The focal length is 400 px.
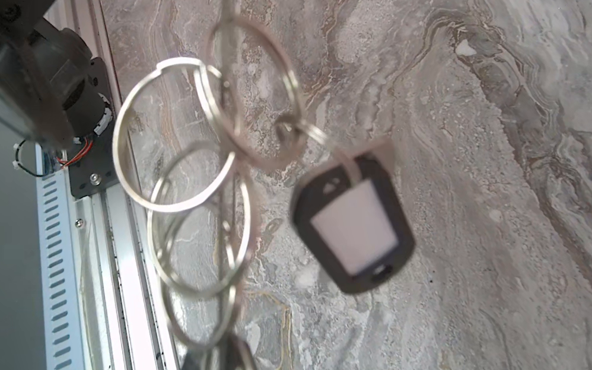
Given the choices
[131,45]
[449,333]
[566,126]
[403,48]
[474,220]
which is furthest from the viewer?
[131,45]

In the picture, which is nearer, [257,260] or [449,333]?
[449,333]

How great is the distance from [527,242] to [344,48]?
0.256 meters

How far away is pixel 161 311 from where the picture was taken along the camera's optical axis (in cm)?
38.8

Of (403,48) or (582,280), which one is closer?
(582,280)

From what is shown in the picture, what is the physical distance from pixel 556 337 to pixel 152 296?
1.097ft

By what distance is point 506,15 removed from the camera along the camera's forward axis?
480mm

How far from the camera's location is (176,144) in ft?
1.502

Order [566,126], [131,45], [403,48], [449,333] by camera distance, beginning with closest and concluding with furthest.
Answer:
[449,333], [566,126], [403,48], [131,45]

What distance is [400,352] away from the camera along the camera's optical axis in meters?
0.362

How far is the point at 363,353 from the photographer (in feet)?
1.192

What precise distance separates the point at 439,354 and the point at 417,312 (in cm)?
3.1

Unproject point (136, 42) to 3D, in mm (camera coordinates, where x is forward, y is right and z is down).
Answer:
(531, -231, -193)

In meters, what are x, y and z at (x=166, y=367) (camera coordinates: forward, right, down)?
(0.370, -0.121, 0.156)

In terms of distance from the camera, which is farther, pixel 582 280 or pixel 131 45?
pixel 131 45

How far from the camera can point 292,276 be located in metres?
0.390

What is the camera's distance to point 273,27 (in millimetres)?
512

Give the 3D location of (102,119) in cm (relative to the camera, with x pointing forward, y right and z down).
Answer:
(44.7, -23.6, -7.4)

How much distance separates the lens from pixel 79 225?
426 millimetres

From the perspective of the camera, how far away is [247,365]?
0.276 feet

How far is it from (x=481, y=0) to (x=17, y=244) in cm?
60.2

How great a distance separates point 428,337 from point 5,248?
45.0cm

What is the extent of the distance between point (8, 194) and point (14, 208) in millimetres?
24
